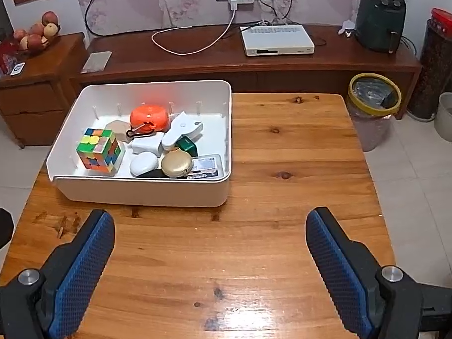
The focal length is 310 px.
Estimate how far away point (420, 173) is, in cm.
123.0
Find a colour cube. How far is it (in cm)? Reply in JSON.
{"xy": [97, 148], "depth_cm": 48.5}
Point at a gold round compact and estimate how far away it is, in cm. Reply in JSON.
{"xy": [177, 164], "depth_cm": 49.3}
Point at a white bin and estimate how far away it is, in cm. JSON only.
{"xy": [97, 106], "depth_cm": 64.0}
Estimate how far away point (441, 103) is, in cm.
134.1
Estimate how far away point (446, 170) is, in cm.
122.0
